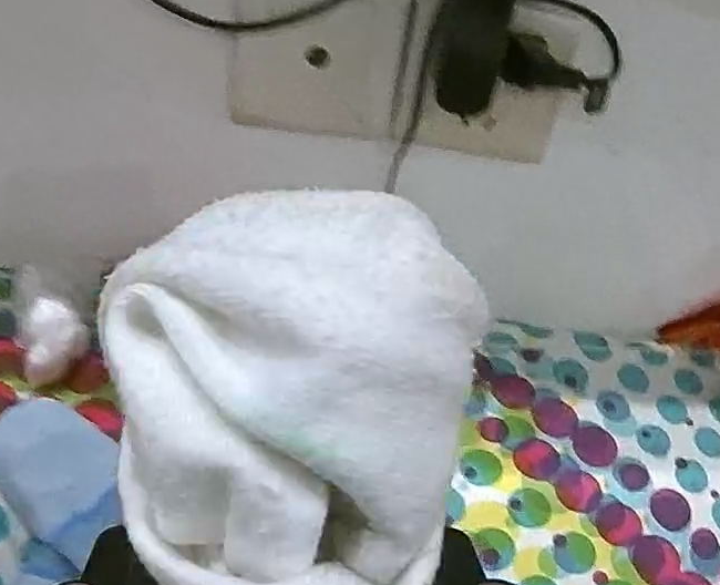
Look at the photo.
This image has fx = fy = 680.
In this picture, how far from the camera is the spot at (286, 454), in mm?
~76 millimeters.
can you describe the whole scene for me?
a bunched-up white fabric item is right in front of the camera, above a surface covered in colorful polka dots. there's a light blue cloth and a small white wad on the left, and a bit of something orange-red at the right edge. behind it all is a pale wall with an outlet plate, a black plug and some cables.
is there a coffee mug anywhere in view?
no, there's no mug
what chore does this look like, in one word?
folding
